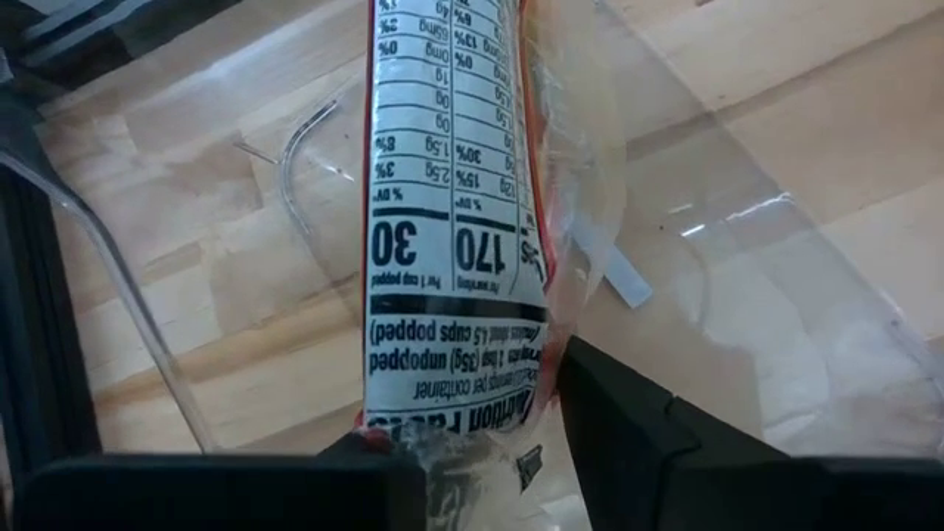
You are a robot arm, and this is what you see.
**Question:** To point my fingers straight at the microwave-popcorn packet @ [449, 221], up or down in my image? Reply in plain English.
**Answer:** Direction: up.

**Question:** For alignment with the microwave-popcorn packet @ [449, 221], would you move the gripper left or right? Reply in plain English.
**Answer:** From what I can see, left.

